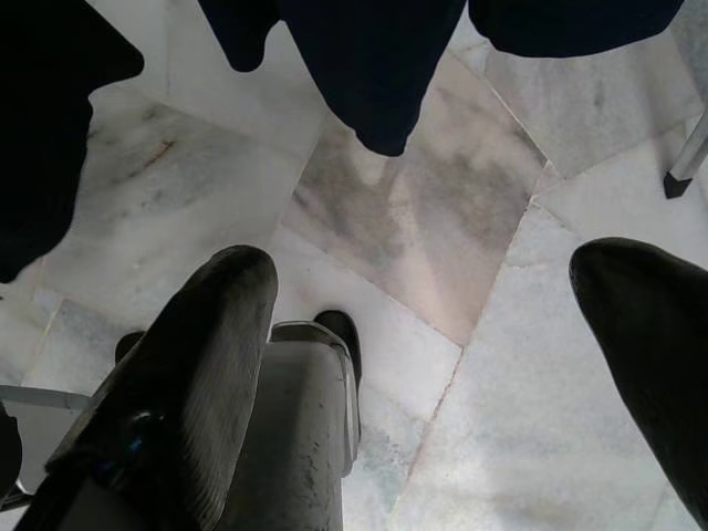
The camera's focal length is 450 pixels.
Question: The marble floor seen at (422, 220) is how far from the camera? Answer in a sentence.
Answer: The camera is separated from the marble floor seen at (422, 220) by 61.0cm.

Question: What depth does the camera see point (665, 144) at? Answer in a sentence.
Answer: In camera coordinates, point (665, 144) has a depth of 61.5cm.

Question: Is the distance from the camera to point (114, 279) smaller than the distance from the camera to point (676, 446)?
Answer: no

